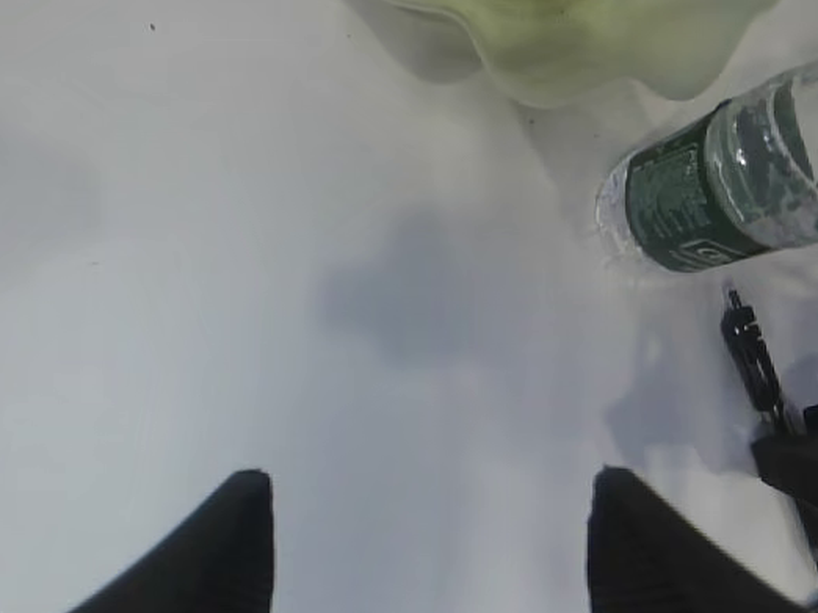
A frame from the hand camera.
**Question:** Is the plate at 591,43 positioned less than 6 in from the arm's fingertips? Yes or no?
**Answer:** no

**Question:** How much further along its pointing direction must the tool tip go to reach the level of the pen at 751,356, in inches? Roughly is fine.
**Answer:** 9 in

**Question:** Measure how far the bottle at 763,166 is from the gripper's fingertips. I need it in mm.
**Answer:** 199 mm

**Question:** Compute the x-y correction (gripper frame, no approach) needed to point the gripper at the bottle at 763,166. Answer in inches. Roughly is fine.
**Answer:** right 4 in, up 1 in

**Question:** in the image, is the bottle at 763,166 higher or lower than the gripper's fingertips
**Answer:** higher

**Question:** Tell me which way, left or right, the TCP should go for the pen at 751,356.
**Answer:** right

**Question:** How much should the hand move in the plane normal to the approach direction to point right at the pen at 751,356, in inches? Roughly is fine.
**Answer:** right 6 in, down 3 in

